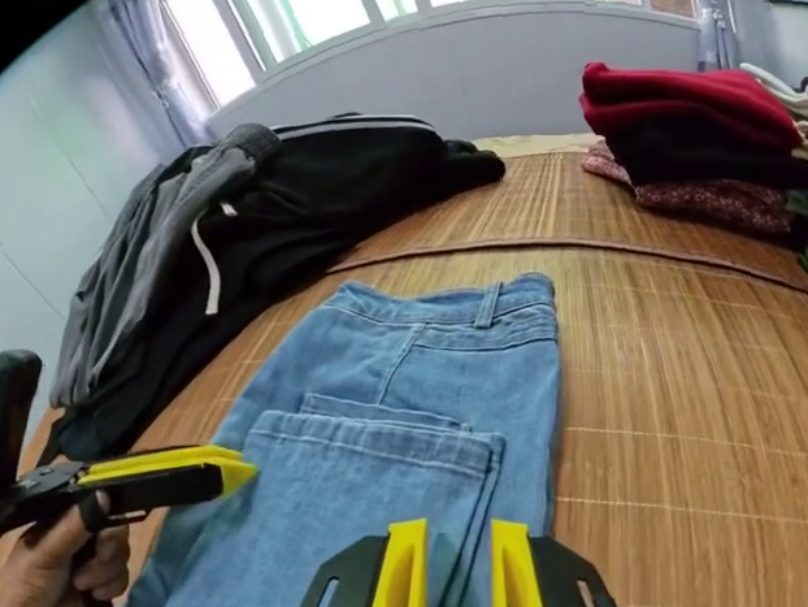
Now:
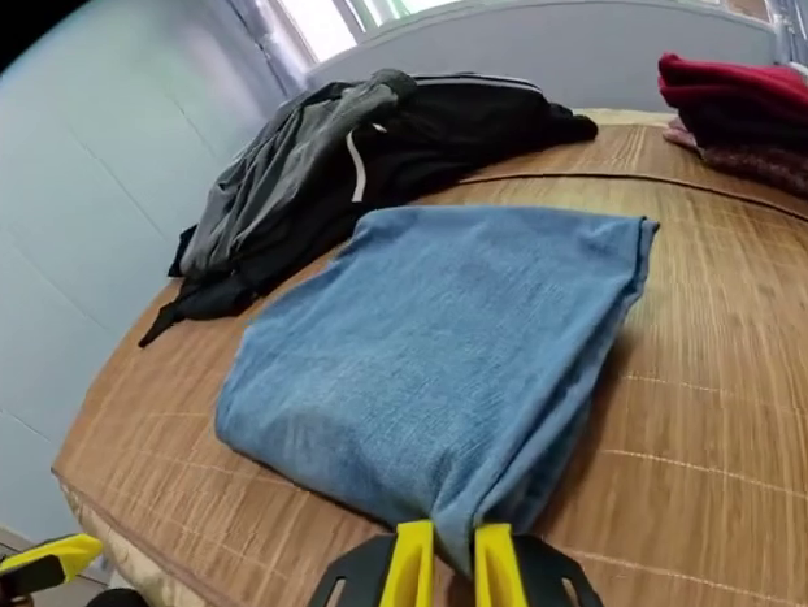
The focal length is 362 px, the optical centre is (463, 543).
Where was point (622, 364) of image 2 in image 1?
out of view
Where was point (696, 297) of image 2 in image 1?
[644, 520]
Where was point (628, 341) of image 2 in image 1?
out of view
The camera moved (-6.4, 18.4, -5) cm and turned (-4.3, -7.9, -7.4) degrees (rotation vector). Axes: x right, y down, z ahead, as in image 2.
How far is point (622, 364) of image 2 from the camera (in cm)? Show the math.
In image 1: out of view, so can't triangulate
Depth by eye ≈ 20.7 cm
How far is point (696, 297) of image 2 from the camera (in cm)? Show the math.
In image 1: (644, 520)
Lens distortion: too large to triangulate
Depth by eye ≈ 21.3 cm
